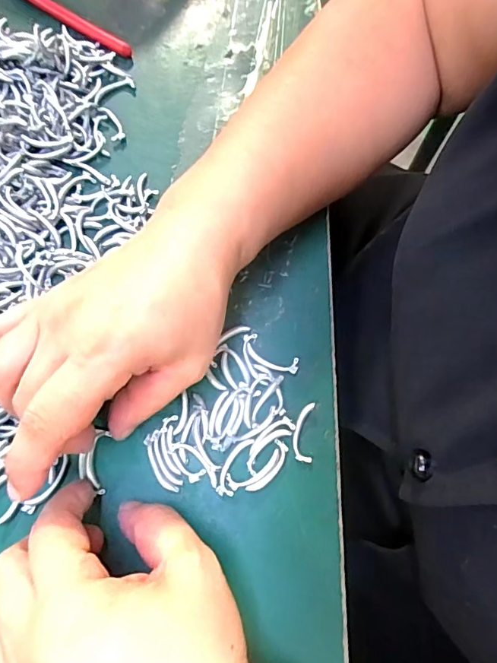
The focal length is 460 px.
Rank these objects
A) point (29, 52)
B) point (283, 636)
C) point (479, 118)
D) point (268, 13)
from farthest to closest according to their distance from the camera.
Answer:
point (268, 13)
point (29, 52)
point (283, 636)
point (479, 118)

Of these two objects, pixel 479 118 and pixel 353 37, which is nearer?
pixel 479 118

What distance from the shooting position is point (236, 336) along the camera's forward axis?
9.99 inches

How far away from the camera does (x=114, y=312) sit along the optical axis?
0.182m

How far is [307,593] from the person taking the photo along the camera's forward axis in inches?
8.61

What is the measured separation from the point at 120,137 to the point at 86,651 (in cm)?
27.1

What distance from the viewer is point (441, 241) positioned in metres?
0.184

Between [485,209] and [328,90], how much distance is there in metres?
0.113

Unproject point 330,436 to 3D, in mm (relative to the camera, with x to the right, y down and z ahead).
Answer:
(43, 55, 240)

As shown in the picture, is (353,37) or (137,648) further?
(353,37)

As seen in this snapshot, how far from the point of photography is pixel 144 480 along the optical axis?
0.764ft

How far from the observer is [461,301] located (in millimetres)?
173

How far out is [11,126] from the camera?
0.275 metres

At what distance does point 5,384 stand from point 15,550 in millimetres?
68

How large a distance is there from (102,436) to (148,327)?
8.5 centimetres

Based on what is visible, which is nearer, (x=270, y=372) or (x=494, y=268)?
(x=494, y=268)

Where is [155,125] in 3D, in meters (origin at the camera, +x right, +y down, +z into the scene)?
(-0.062, -0.136, 0.302)

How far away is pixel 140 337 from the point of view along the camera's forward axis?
0.598ft

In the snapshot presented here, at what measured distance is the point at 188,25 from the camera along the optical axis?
327mm

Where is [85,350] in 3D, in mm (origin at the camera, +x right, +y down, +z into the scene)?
(-62, 7, 175)

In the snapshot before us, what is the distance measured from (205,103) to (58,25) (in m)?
0.122

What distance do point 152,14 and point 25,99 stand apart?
11.5 centimetres

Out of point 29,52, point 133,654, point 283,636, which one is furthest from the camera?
point 29,52
